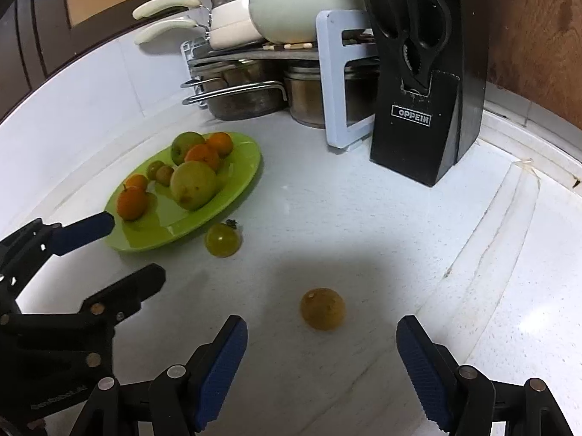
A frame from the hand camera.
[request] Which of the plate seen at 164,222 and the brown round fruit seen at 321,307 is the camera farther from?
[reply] The plate
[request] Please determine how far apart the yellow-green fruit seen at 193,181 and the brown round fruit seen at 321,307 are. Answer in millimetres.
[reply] 167 mm
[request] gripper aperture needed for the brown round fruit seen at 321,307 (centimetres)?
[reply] 2.7 cm
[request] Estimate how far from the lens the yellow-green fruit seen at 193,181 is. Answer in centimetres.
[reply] 21.8 cm
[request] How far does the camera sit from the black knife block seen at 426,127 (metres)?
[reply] 0.212 m
